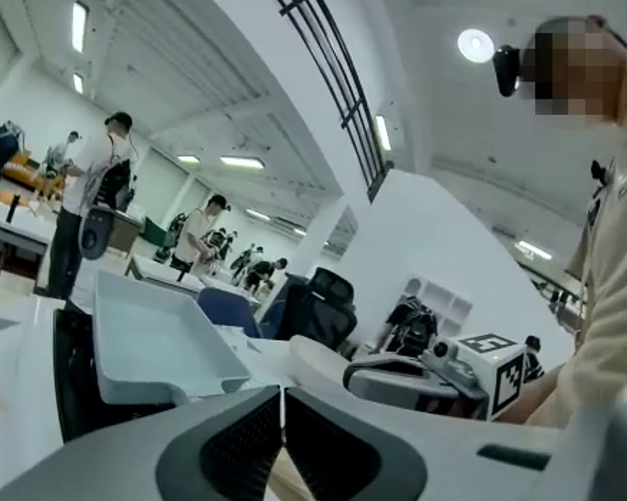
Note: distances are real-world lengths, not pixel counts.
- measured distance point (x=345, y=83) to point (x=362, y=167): 136cm
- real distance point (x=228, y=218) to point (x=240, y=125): 284cm
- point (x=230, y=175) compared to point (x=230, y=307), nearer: point (x=230, y=307)
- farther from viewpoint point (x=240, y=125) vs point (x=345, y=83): point (x=240, y=125)
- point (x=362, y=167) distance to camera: 357cm
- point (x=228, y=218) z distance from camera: 533cm
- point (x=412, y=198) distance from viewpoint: 360cm
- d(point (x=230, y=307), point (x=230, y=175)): 479cm
